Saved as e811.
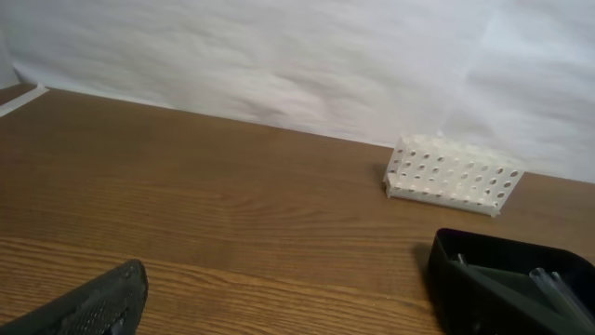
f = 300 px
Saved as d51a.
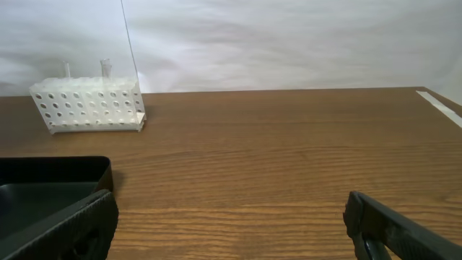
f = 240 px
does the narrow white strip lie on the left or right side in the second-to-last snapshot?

Left

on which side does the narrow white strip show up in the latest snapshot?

Right

